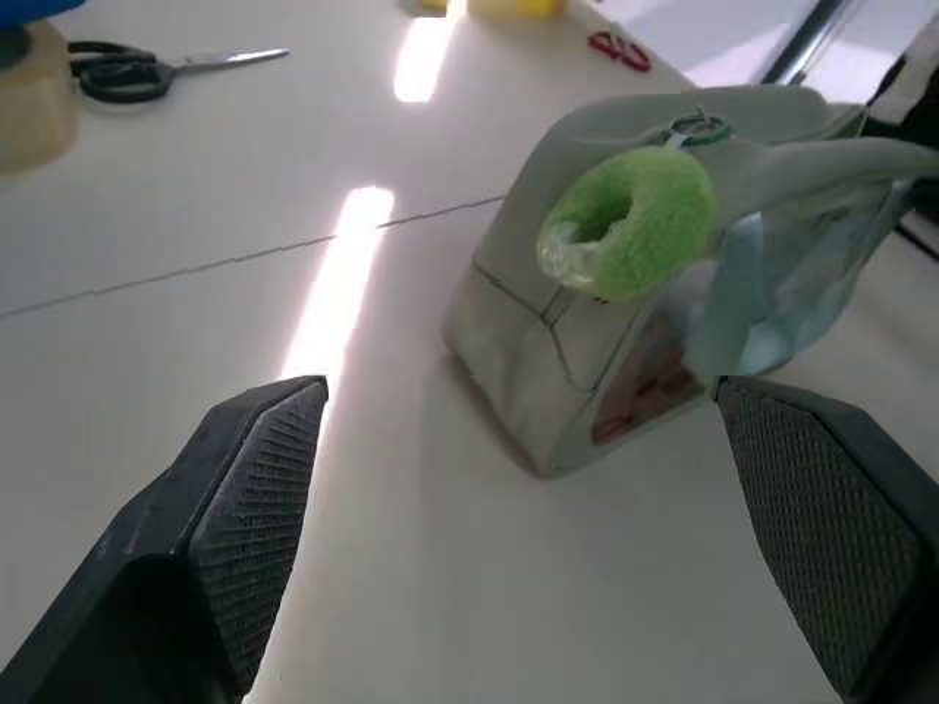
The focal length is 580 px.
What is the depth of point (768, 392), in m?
0.089
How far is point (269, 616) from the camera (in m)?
0.074
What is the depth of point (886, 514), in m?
0.062
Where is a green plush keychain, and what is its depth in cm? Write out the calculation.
Location: (634, 220)
Endpoints: (552, 275), (706, 173)
Size in the image = sqrt((706 - 552)**2 + (275 - 173)**2) = 185 px
Real size ~ 5.8 cm
Distance = focal length * real size / size in the image = 580 * 5.8 / 185 = 18.2 cm
